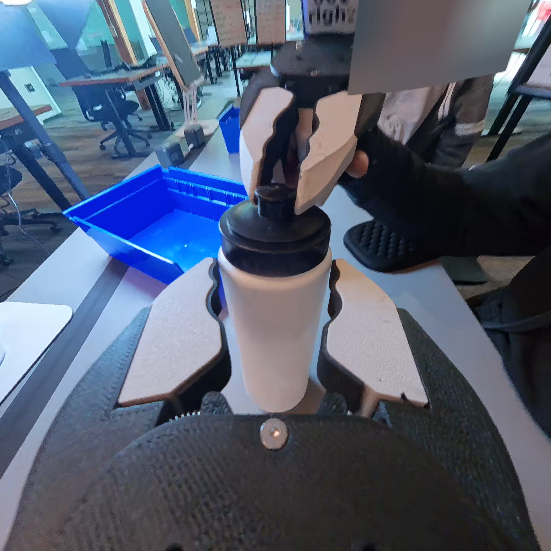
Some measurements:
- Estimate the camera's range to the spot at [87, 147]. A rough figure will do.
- roughly 3.29 m
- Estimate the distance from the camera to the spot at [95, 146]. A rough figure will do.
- roughly 3.29 m
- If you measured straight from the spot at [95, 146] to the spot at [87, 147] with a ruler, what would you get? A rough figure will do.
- roughly 0.12 m
